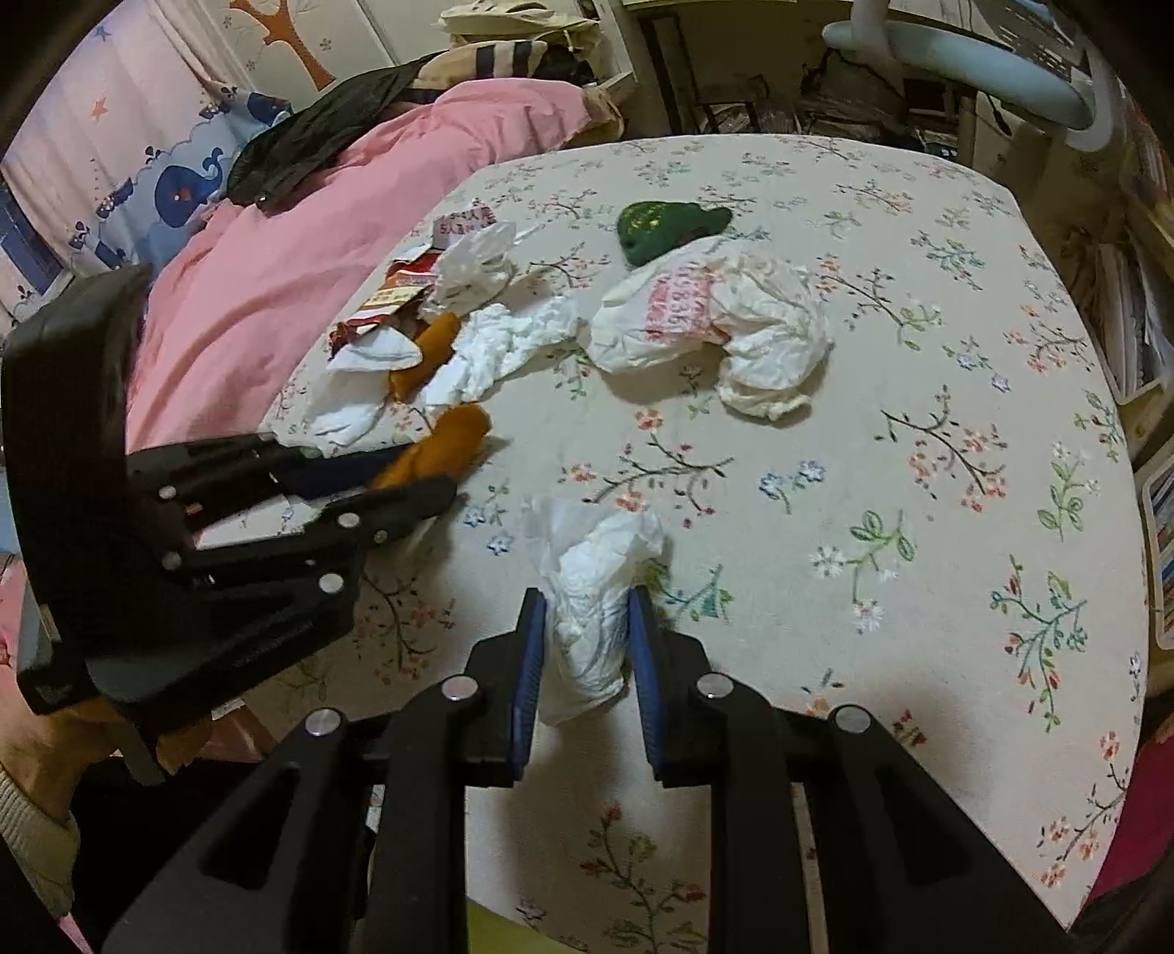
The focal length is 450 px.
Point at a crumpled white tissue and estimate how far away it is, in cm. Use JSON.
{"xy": [591, 588], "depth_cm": 11.8}
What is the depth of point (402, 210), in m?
0.364
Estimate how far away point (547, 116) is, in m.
0.450
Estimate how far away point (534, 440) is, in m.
0.178
